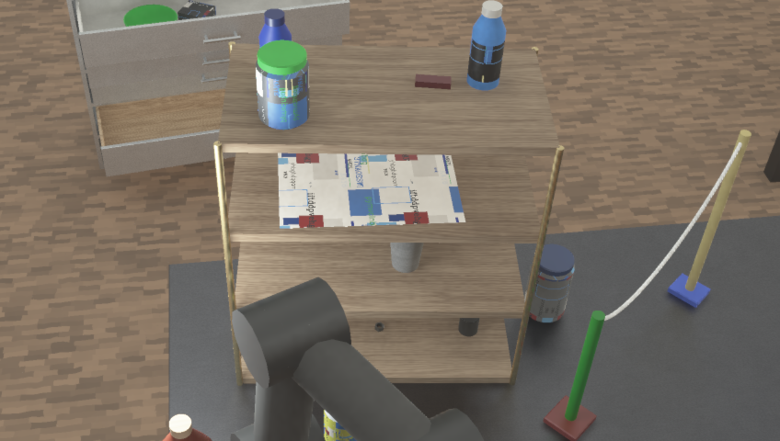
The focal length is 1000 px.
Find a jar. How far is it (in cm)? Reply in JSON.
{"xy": [552, 283], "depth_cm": 188.1}
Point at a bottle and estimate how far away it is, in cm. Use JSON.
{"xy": [487, 48], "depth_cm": 151.7}
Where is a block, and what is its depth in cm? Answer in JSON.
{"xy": [432, 82], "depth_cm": 156.2}
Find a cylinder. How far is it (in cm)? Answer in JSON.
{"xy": [468, 326], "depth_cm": 188.7}
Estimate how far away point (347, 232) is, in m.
1.581
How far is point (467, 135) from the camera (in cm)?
148.4
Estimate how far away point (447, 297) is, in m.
1.734
